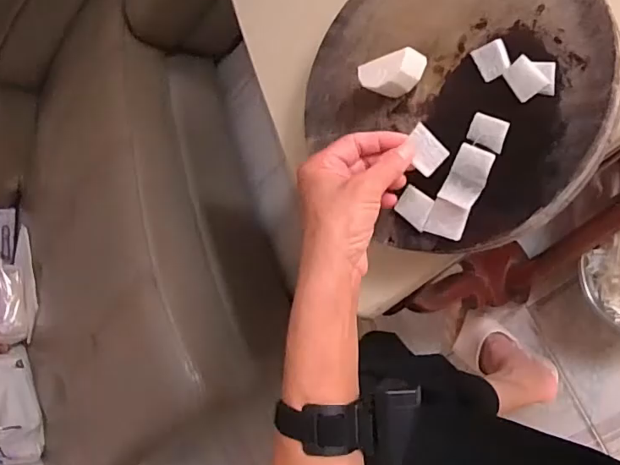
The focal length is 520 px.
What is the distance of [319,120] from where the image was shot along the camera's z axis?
0.524 metres

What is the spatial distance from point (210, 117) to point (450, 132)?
1.134 meters

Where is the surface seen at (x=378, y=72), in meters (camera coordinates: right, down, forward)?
(0.054, -0.137, 0.432)

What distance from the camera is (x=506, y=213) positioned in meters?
0.372

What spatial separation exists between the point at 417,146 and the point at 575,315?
1.867 feet

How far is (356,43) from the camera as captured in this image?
1.653 ft

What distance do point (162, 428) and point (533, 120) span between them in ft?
2.793

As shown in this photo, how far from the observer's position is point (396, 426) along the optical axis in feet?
1.135

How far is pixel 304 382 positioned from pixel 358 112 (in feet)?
0.855

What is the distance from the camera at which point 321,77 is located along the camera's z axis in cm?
53.1

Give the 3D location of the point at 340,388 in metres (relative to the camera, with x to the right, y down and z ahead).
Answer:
(0.017, 0.107, 0.350)

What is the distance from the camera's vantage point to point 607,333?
2.445ft

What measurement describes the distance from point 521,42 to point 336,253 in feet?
0.745

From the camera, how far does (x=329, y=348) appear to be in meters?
0.347

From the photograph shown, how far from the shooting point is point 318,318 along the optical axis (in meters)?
0.346

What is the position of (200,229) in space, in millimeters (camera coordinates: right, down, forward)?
(-239, -7, 1105)

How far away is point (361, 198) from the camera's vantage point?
0.357m
